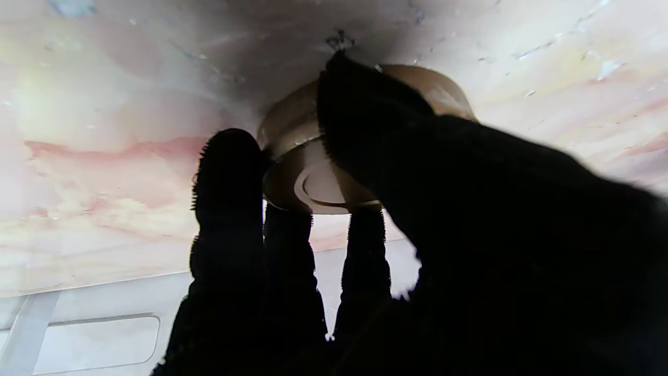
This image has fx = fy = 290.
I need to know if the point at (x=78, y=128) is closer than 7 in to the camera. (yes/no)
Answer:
yes
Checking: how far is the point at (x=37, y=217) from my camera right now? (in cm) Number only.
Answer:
14.2
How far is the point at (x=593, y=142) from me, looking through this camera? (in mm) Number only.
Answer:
167
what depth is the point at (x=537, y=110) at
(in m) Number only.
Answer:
0.124
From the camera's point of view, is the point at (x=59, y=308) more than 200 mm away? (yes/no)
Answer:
yes
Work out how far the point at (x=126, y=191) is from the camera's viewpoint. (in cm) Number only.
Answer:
13.0
